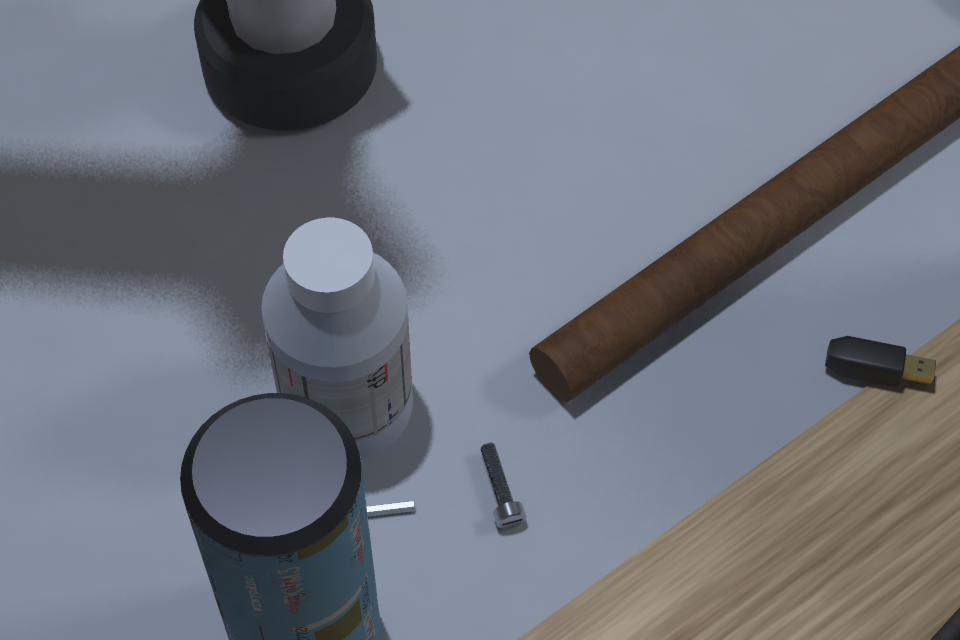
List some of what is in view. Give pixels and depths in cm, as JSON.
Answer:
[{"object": "can", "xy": [282, 521], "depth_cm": 49.7}, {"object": "bottle", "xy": [341, 331], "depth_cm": 59.0}]

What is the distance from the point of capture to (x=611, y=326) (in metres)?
0.659

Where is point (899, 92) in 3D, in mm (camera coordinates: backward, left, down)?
(-721, -174, -94)

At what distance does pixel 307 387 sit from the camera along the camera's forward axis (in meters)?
0.611

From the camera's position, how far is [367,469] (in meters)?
0.655

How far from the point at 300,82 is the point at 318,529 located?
0.265 metres

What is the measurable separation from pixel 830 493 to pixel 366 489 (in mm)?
173

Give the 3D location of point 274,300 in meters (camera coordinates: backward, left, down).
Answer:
(-0.600, 0.071, -0.007)

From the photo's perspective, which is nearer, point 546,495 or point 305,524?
point 305,524

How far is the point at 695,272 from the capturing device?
2.206 feet

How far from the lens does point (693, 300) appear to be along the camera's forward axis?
0.673m

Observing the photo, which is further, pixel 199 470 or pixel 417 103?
pixel 417 103

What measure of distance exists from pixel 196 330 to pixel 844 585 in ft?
0.875

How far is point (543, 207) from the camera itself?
0.718m

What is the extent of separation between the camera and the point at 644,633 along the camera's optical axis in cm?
62.0

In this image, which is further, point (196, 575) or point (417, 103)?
point (417, 103)

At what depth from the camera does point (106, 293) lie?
27.37 inches

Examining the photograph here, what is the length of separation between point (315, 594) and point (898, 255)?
0.996ft
